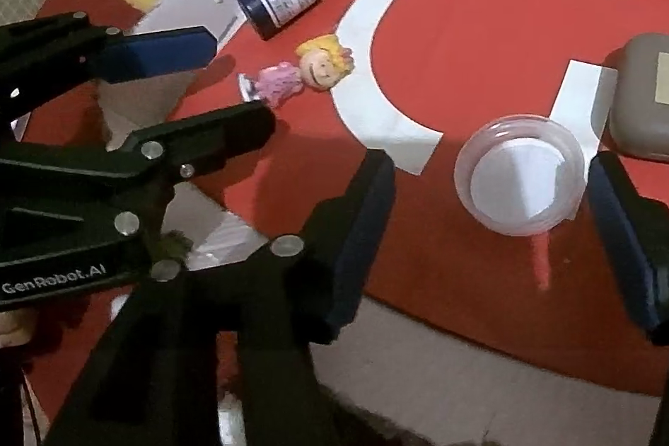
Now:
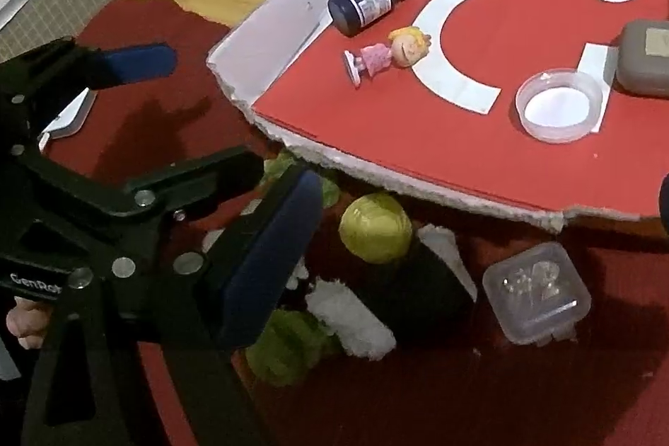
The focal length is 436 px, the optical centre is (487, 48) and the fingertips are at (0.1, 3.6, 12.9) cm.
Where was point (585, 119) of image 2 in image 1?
[556, 197]
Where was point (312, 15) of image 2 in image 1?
[225, 10]
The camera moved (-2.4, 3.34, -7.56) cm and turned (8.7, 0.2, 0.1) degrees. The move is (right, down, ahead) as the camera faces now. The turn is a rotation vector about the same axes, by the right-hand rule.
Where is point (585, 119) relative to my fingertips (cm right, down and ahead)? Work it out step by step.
Match in image 1: (556, 197)
Lens distortion: small
With the camera's turn undone = (556, 197) rotated by (-8.7, -0.2, -0.1) degrees = (559, 275)
Parallax in y = 275 - 119 = 156 px
Pixels from centre = 275 - 48 = 227 px
Depth = (focal length * move down - pixels from centre * move ahead) / parallax = (436 * 3.34 - 227 * (-7.56)) / 156 = (1456.24 - (-1716.12)) / 156 = 3172.36 / 156 = 20.3 cm
Right of the camera = (x - centre x) * depth / focal length = (585 - 487) * 20.3 / 436 = 4.6 cm
Down from the camera = (y - centre y) * depth / focal length = (119 - 48) * 20.3 / 436 = 3.3 cm
From the fingertips = (right, down, depth) - fingertips = (4.6, 3.3, 20.3) - (0.1, 3.6, 12.9) = (4.5, -0.3, 7.4) cm
Between the fingers? no
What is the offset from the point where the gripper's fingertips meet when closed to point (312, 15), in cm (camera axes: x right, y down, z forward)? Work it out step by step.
Match in image 1: (225, 10)
Lens distortion: too large to triangulate
Estimated depth ~ 28.2 cm
Right of the camera ~ -12.0 cm
Down from the camera ~ -2.2 cm
From the fingertips = (right, down, depth) - fingertips = (-12.0, -2.2, 28.2) - (0.1, 3.6, 12.9) = (-12.1, -5.8, 15.3) cm
Between the fingers? no
